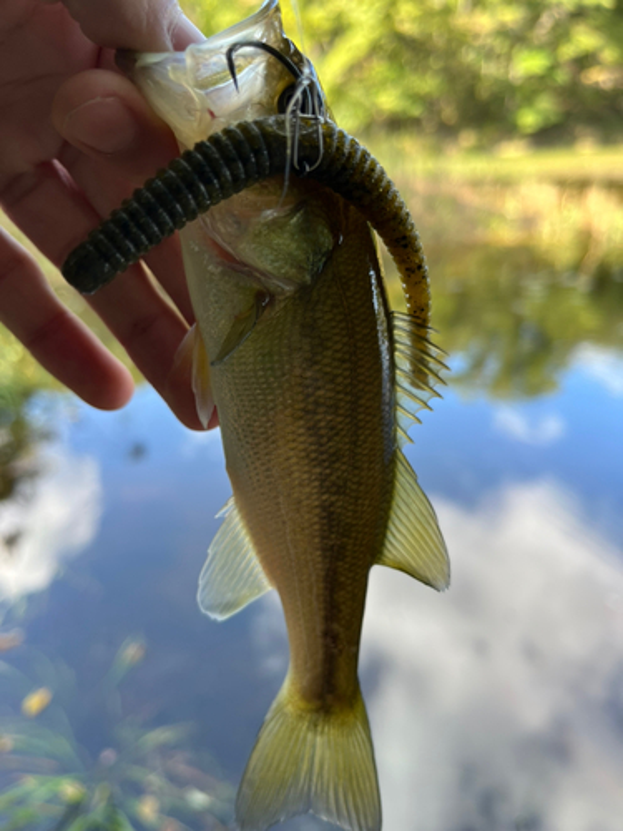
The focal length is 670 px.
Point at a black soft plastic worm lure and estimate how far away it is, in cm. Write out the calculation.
Position in the image: (238, 175)
Opposite edges: (72, 251), (394, 188)
Span in the image = sqrt((394 - 72)**2 + (251 - 188)**2) = 328 px
Physical span ~ 7.4 cm
Distance from the camera = focal length * physical span / span in the image = 670 * 7.4 / 328 = 15.1 cm
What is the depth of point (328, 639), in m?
0.221
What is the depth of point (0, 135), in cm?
22.7
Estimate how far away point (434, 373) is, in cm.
19.8
